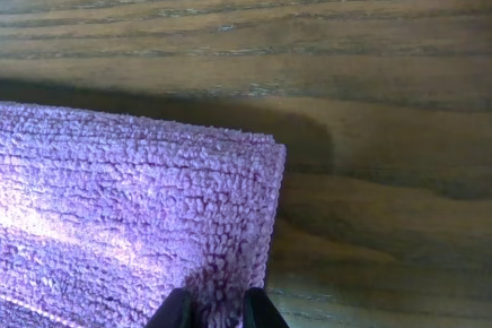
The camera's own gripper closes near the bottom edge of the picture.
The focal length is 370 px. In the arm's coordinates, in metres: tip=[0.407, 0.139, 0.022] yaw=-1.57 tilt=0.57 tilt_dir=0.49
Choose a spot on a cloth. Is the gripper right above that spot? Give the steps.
Cloth: pixel (51, 207)
Where the gripper would land: (214, 317)
Offset right in the picture ≈ -0.052 m
Offset up in the picture ≈ 0.028 m
Picture right, in the arm's axes = (cos(yaw), sin(yaw)) = (cos(-1.57), sin(-1.57)) = (0.001, -1.000)
Picture up, in the arm's axes = (-sin(yaw), cos(yaw)) = (1.000, 0.001)
Move = offset right × picture right + offset up × picture up = -0.052 × (0.001, -1.000) + 0.028 × (1.000, 0.001) = (0.028, 0.052) m
Goal = tip + move = (0.407, 0.139) + (0.028, 0.052) = (0.435, 0.191) m
Length of the move = √(0.028² + 0.052²) = 0.059 m
Lined up (within 0.02 m)? 0.059 ≥ 0.02, so no
